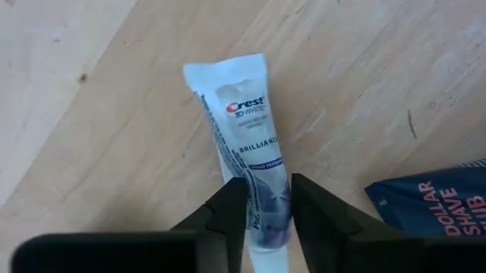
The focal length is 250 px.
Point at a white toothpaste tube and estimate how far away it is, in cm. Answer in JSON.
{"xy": [226, 83], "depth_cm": 10.0}
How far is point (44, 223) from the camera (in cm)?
13.9
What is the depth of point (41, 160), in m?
0.132
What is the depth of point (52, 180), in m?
0.134
